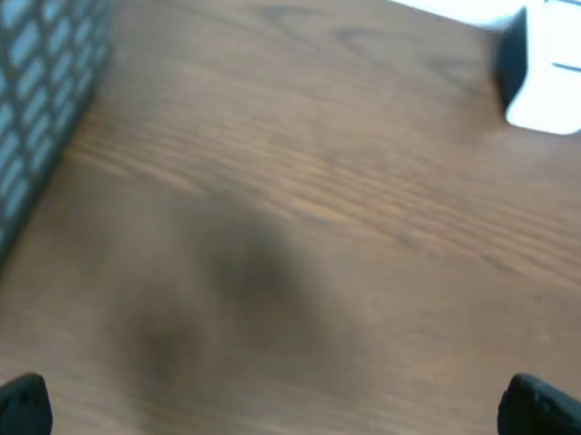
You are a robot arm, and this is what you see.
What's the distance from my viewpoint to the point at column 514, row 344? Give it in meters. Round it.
Around 0.37 meters.
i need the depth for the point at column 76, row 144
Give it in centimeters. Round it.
Around 37 centimeters.
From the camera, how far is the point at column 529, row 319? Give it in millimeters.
Around 386 millimeters.
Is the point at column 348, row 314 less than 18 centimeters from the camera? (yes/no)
No.
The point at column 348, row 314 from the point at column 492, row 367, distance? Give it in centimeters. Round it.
Around 12 centimeters.
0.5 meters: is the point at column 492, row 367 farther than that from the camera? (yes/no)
No.
